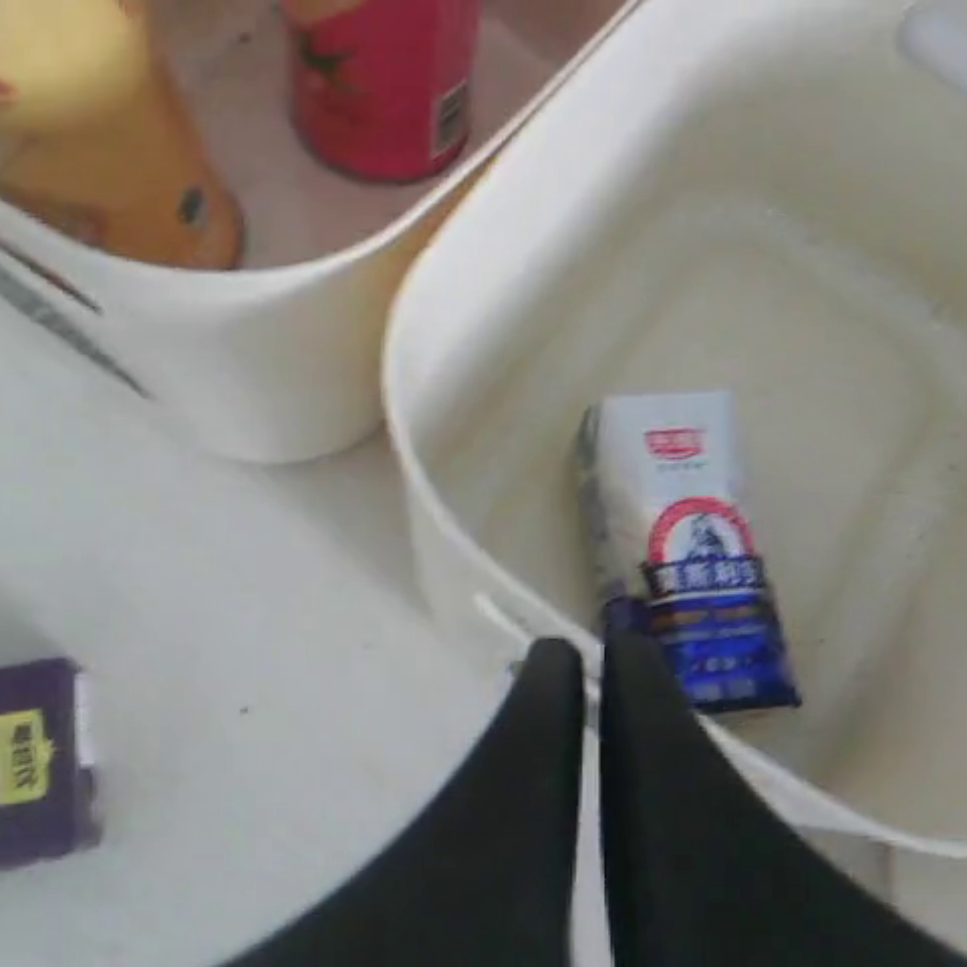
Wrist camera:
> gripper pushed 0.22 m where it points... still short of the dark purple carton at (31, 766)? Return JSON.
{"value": false}
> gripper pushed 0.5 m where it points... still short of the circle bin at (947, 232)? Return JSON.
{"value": false}
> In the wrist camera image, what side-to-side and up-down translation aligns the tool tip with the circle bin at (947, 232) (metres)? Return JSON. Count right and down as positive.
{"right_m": 0.130, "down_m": -0.015}
